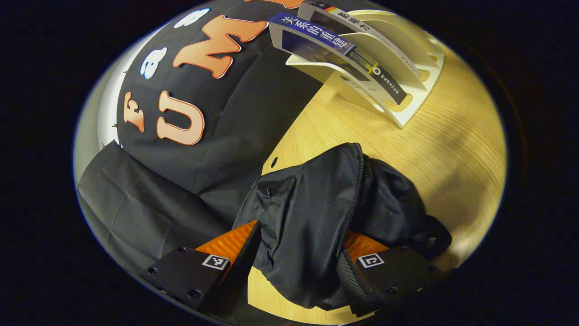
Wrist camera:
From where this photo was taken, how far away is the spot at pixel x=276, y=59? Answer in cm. Approximately 42.4 centimeters
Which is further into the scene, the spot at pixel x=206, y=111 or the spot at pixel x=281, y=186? The spot at pixel x=206, y=111
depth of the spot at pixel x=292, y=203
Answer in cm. Approximately 27.6 centimeters
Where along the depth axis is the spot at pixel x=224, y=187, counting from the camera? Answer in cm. Approximately 88.3 centimeters
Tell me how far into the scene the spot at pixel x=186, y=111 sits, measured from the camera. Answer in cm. Approximately 51.8 centimeters
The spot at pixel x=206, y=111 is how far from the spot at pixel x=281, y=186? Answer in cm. Approximately 53.3 centimeters
